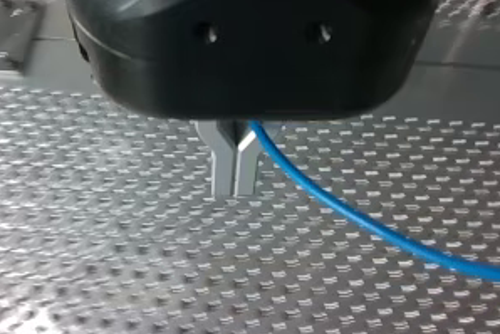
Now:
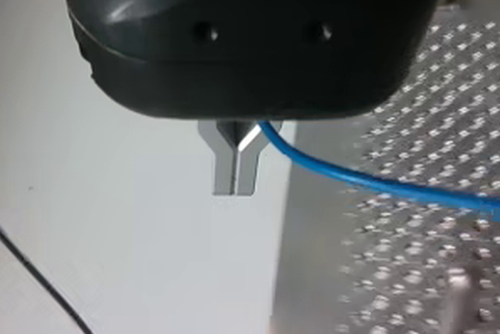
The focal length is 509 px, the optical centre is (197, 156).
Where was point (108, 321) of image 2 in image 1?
out of view
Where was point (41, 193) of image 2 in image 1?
out of view
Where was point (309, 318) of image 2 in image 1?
out of view
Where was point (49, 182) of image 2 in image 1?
out of view
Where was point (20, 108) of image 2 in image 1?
out of view
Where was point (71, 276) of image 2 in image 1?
out of view
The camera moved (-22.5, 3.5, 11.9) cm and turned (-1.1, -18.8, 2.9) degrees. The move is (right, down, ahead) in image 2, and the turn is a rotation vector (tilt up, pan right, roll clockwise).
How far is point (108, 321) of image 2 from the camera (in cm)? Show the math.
Same point in image 1: out of view, so can't triangulate
Depth: about 41.4 cm
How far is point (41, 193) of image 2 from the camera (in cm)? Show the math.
Same point in image 1: out of view, so can't triangulate
Depth: about 50.5 cm
